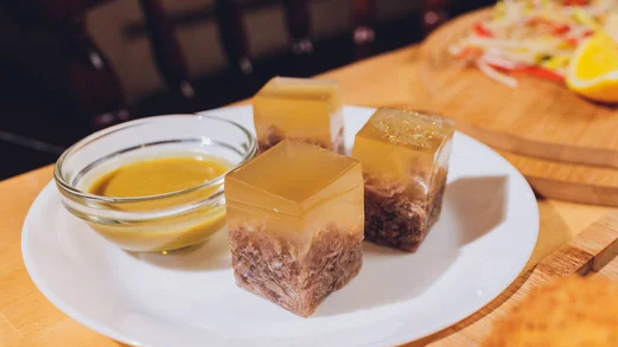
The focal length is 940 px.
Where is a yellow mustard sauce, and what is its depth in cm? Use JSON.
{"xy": [163, 185], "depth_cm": 43.9}
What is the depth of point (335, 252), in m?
0.390
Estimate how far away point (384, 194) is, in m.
0.423
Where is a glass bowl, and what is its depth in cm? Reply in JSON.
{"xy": [152, 210], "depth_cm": 40.7}
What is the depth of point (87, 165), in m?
0.450
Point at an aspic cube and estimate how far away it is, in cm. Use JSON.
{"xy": [294, 225], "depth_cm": 36.7}
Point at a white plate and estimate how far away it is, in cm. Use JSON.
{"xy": [257, 323], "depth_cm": 37.9}
